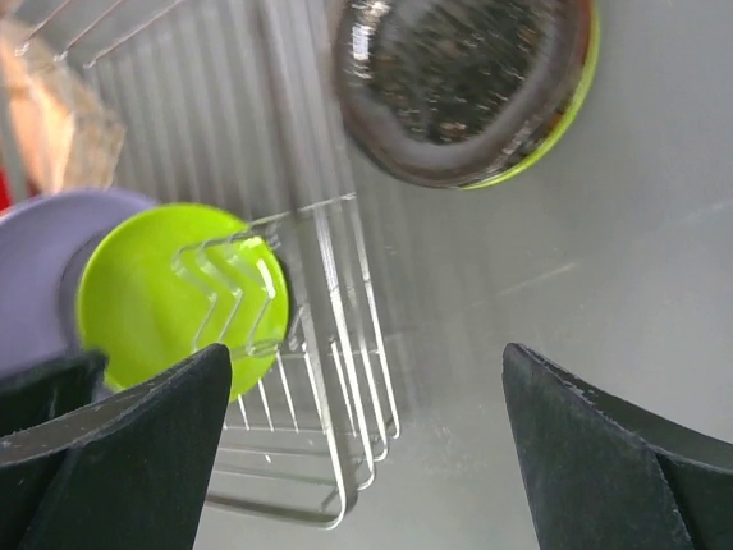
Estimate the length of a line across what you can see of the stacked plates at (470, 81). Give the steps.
Actual span: about 14.9 cm
Endpoints: (331, 81), (580, 81)
Apparent span = 580 - 331 = 249 px
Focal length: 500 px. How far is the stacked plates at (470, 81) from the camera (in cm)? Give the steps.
Depth = focal length * actual span / apparent span = 500 * 14.9 / 249 = 29.9 cm
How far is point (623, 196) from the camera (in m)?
0.28
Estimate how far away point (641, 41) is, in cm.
25.9
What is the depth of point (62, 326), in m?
0.34
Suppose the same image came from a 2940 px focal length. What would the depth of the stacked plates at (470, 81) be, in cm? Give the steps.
Depth = focal length * actual span / apparent span = 2940 * 14.9 / 249 = 175.9 cm
